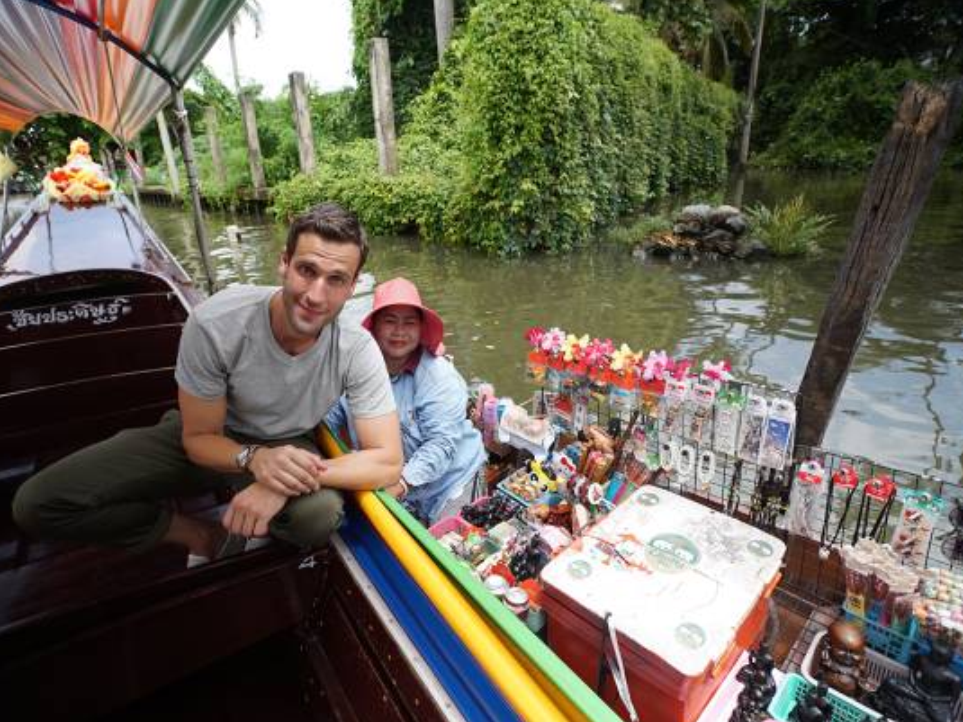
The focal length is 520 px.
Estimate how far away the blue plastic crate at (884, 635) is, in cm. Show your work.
Opposite edges: (842, 614), (917, 627)
Actual span ≈ 29.0 cm
Apparent span = sqrt((917 - 842)^2 + (627 - 614)^2) = 76 px
Depth = focal length * actual span / apparent span = 520 * 29.0 / 76 = 198.4 cm
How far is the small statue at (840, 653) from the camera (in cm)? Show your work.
Opposite edges: (842, 618), (842, 693)
Actual span ≈ 26.0 cm
Apparent span = 693 - 618 = 75 px
Depth = focal length * actual span / apparent span = 520 * 26.0 / 75 = 180.3 cm
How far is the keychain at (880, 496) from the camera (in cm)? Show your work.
Opposite edges: (883, 473), (872, 538)
Actual span ≈ 26.9 cm
Apparent span = sqrt((883 - 872)^2 + (538 - 473)^2) = 66 px
Depth = focal length * actual span / apparent span = 520 * 26.9 / 66 = 211.9 cm
